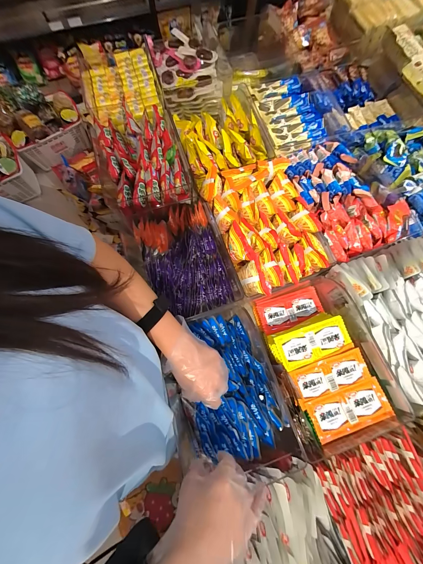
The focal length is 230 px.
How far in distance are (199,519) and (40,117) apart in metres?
1.869

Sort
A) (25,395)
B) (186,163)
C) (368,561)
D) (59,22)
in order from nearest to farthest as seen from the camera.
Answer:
(25,395) < (368,561) < (186,163) < (59,22)

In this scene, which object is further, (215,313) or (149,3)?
(149,3)

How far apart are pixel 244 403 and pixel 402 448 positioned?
261mm

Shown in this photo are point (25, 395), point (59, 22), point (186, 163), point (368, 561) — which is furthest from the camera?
point (59, 22)

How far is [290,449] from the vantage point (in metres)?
0.412

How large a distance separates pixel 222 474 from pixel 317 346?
0.876 feet

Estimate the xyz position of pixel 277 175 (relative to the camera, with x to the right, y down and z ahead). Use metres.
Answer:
(0.143, -0.229, 0.502)

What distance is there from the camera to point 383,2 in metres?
0.649

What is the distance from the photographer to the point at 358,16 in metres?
0.658

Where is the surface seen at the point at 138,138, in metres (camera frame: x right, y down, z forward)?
(-0.185, -0.363, 0.586)

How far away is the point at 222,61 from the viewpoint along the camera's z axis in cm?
68.7

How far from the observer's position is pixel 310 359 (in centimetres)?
43.9

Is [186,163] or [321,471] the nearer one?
[321,471]

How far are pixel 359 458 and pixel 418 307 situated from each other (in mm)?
299

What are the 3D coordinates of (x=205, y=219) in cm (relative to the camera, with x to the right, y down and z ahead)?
(-1.3, -14.9, 55.1)

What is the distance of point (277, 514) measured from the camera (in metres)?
0.379

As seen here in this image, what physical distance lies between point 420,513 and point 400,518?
3.1cm

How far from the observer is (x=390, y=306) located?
1.490 ft

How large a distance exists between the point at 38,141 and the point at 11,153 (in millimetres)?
191

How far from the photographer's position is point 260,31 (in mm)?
805

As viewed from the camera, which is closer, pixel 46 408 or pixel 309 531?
pixel 46 408

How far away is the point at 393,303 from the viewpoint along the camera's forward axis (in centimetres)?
44.9
